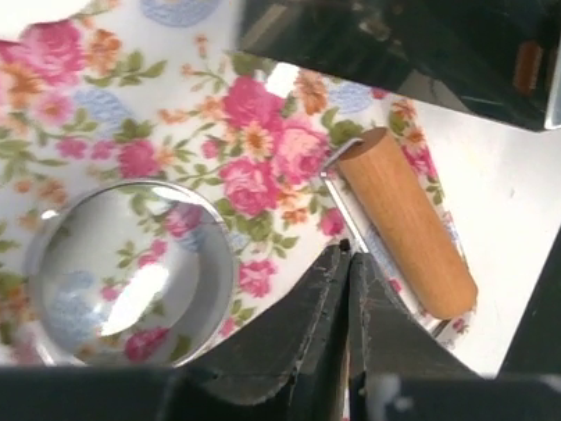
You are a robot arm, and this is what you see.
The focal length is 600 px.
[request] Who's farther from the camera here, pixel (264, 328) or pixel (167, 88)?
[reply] pixel (167, 88)
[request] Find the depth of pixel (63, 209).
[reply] 24 cm
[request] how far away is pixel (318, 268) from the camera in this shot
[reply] 13 cm
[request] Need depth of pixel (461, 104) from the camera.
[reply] 17 cm
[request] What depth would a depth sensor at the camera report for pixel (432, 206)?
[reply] 32 cm
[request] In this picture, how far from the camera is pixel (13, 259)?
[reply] 23 cm
